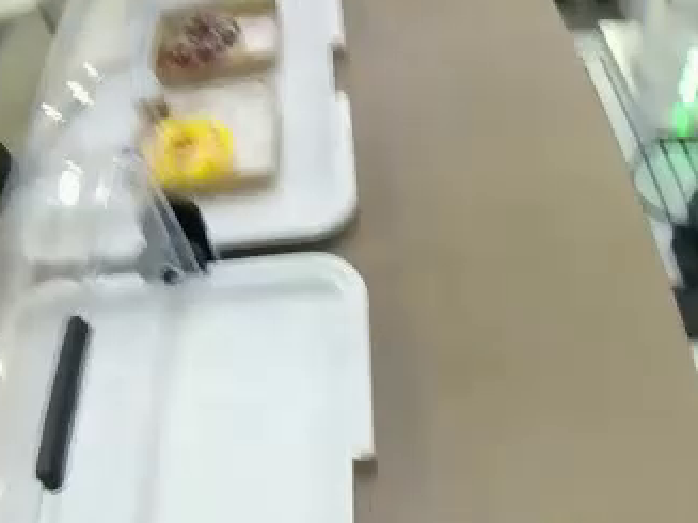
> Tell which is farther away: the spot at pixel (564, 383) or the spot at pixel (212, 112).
The spot at pixel (212, 112)
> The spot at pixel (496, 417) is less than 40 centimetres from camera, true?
No
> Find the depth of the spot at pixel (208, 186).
Around 70 centimetres
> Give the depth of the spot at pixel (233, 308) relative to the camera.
Around 60 centimetres
